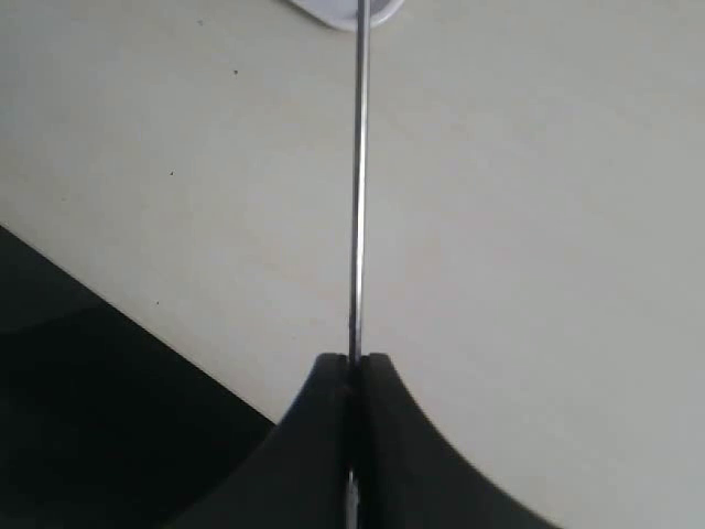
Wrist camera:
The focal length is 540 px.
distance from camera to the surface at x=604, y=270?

Roughly 30.1 cm

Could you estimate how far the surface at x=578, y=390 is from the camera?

Roughly 29.0 cm

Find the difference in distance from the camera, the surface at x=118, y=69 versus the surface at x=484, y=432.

Roughly 7.6 cm

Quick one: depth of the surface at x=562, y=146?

Roughly 31.7 cm

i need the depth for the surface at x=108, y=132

Roughly 35.8 cm

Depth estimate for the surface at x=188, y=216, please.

Roughly 33.9 cm

